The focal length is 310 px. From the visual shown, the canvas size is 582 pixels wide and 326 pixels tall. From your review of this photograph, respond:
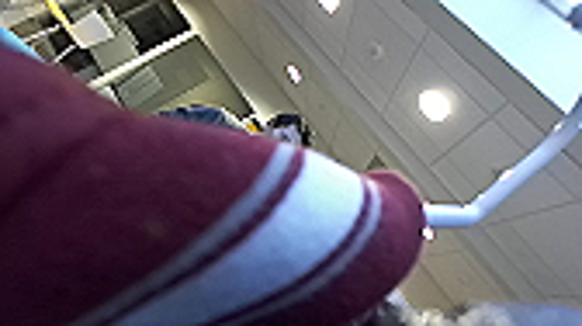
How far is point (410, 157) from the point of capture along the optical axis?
2.59m

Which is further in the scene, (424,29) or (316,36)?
(316,36)

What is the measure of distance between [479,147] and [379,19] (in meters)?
1.07

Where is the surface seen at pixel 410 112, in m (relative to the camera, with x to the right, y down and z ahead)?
(0.936, -0.446, 2.347)

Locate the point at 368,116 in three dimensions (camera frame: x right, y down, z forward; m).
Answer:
(0.690, -0.466, 2.611)

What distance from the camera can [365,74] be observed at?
2443 millimetres

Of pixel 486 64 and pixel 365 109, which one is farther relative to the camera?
pixel 365 109

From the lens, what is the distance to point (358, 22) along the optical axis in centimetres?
215.5

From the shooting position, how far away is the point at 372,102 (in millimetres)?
2601

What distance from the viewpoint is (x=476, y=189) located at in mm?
2310

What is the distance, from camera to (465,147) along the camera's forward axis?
213.6 cm

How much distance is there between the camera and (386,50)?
6.975 ft

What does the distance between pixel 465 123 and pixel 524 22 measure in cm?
61.8

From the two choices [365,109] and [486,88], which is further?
[365,109]

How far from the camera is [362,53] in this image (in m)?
2.33

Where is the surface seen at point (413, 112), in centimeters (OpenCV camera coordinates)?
(95.2, -44.2, 232.2)

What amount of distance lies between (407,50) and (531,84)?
2.377ft

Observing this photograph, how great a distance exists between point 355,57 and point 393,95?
1.373 ft

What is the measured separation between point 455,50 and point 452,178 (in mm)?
1084

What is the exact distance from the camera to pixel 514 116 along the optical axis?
1.73 meters

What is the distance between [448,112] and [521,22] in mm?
614
